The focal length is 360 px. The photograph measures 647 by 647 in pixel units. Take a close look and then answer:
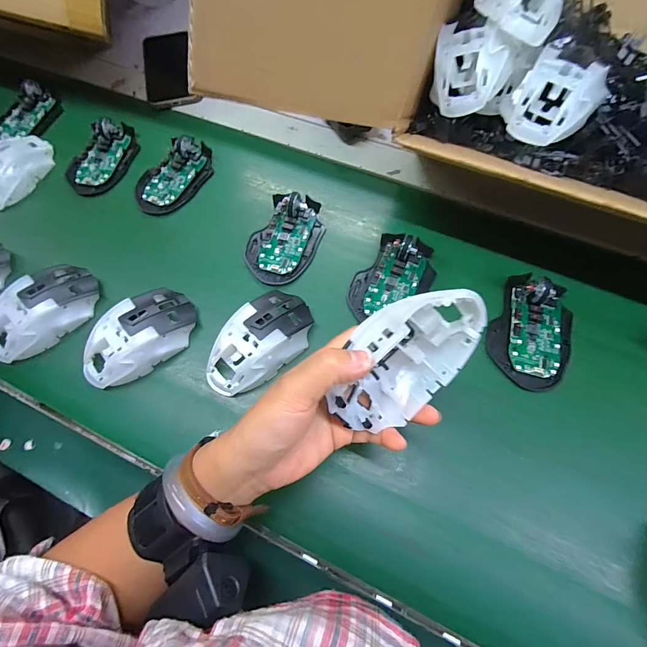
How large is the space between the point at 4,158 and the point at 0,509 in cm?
42.3

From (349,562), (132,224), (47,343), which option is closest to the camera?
(349,562)

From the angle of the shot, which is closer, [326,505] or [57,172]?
[326,505]

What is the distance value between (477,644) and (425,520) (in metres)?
0.086

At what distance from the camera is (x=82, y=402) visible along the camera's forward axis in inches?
13.14

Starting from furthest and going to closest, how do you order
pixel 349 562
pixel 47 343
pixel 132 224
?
pixel 132 224, pixel 47 343, pixel 349 562

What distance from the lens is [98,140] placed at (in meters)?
0.450

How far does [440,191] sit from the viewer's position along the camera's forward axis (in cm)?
43.1

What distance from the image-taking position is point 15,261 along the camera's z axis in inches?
15.33

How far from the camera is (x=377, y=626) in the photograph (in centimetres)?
19.8

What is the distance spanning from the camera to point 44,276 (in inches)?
14.21

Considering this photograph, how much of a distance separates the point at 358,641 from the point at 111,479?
240 mm

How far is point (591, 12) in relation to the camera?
0.366 m

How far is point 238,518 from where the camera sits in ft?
0.756

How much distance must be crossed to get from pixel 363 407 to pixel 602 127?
308 mm

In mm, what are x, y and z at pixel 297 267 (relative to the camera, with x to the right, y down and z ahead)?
(-28, -60, 386)

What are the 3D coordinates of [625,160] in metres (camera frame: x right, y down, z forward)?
(0.261, -0.142, 0.319)

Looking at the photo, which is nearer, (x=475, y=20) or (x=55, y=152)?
(x=475, y=20)

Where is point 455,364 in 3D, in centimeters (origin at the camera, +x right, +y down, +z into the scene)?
(8.9, 2.7, 24.6)

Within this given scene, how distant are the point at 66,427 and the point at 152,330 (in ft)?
0.388

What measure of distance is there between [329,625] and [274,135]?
49.7 cm

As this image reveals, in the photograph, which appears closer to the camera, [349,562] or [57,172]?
[349,562]

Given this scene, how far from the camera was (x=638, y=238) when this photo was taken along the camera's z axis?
0.436 metres
